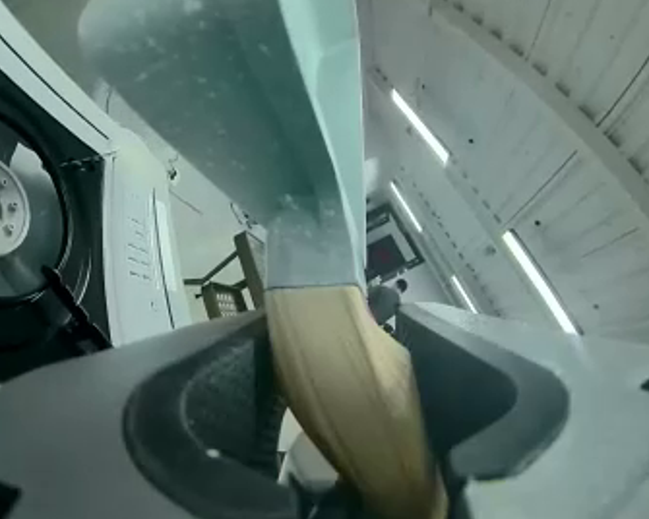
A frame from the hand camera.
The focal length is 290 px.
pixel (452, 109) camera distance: 2.835 meters
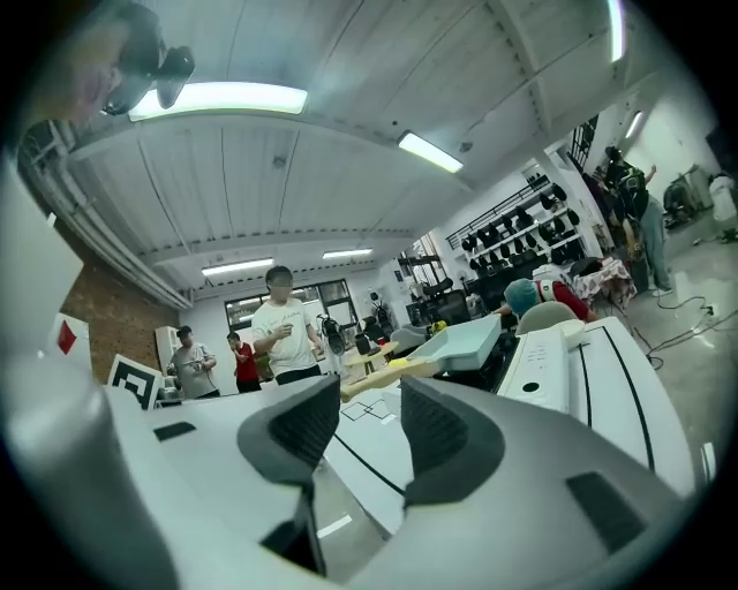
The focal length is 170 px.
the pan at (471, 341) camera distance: 0.382 meters
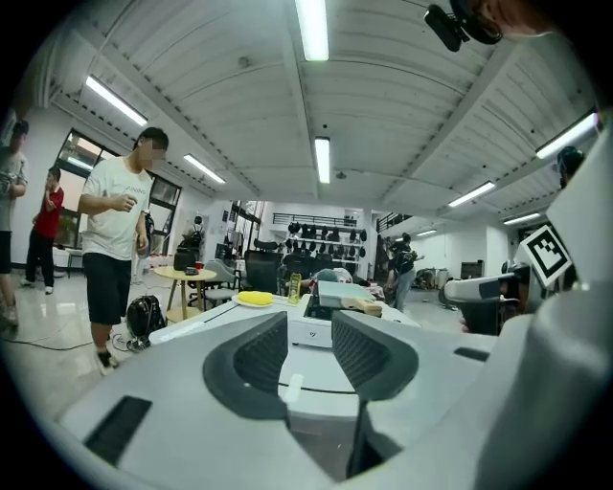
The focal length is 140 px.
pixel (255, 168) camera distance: 2.956 meters
